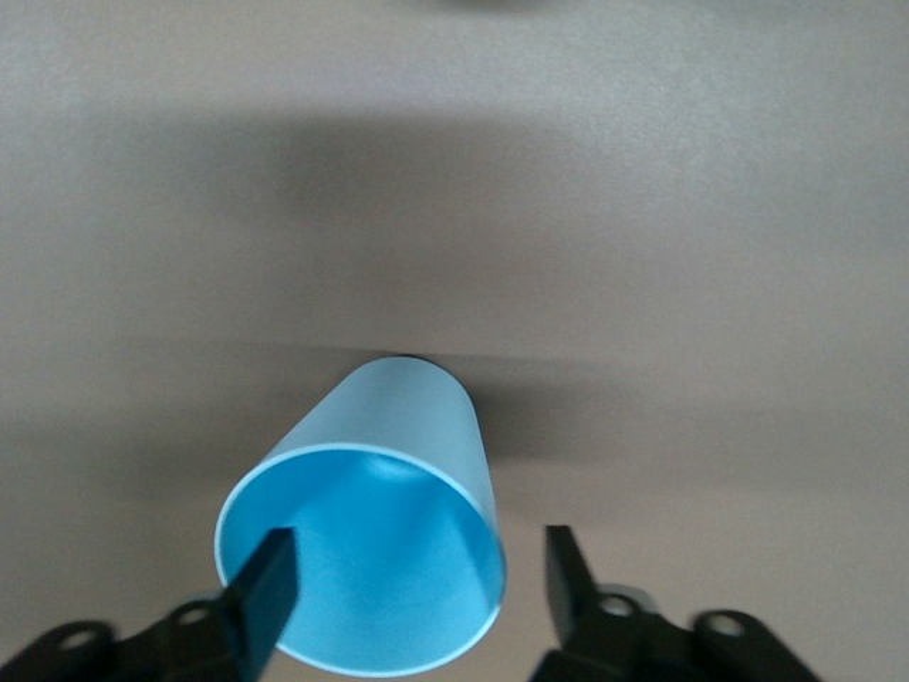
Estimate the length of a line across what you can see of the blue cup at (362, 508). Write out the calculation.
True size ≈ 7.3 cm
Endpoints: (290, 433), (484, 635)
Apparent size = sqrt((484 - 290)^2 + (635 - 433)^2) = 280 px
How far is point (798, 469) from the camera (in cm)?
21.7
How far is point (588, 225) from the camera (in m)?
0.189
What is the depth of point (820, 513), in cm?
22.3
